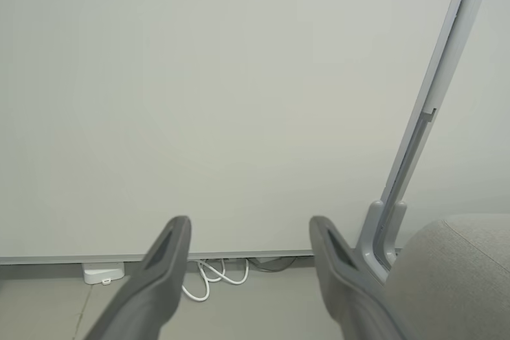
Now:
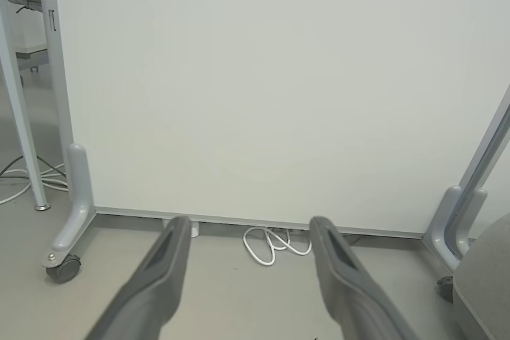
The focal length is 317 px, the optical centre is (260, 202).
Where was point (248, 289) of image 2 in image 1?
[181, 330]
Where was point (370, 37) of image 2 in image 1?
[281, 64]
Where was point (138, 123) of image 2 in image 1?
[39, 161]
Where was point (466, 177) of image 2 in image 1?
[386, 191]
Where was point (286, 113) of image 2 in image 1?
[205, 142]
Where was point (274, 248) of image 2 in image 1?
[209, 280]
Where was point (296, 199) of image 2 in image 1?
[226, 228]
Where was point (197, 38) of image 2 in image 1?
[99, 68]
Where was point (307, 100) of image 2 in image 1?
[226, 128]
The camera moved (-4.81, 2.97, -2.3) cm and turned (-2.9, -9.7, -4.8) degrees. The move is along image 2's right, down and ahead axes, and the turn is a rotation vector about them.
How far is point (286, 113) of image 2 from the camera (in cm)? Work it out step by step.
Same point in image 1: (205, 142)
Lens distortion: small
With the camera's turn undone = (205, 142) rotated by (2.9, 9.7, 4.8) degrees = (265, 124)
Shift in x = 265 - 286 = -21 px
Pixels from centre = 265 - 260 = 5 px
Depth = (focal length × move right - pixels from centre × move ahead) / shift = (317 × (-4.81) - 5 × (-2.3)) / (-21) = (-1524.77 - (-11.5)) / (-21) = -1513.27 / (-21) = 72.1 cm
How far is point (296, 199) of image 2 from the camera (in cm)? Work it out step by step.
Same point in image 1: (226, 228)
Lens distortion: small
With the camera's turn undone = (226, 228) rotated by (2.9, 9.7, 4.8) degrees = (278, 211)
Shift in x = 278 - 296 = -18 px
Pixels from centre = 278 - 260 = 18 px
Depth = (focal length × move right - pixels from centre × move ahead) / shift = (317 × (-4.81) - 18 × (-2.3)) / (-18) = (-1524.77 - (-41.4)) / (-18) = -1483.37 / (-18) = 82.4 cm
